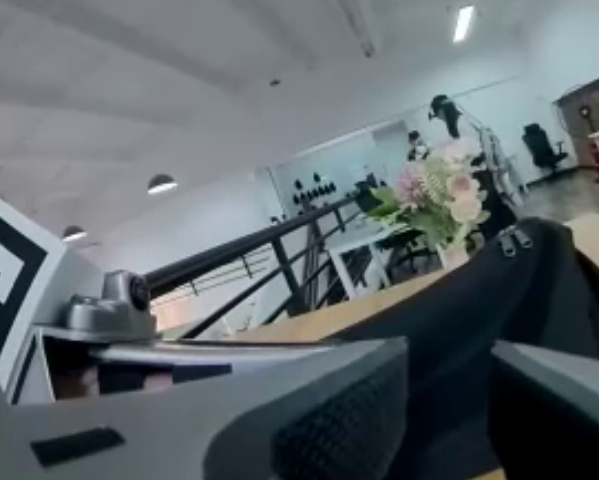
So how far away from us is the spot at (465, 74) in this picture? Give it in metres. Reply in plain English.

Around 4.97 meters.

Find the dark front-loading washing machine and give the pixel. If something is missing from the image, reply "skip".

skip

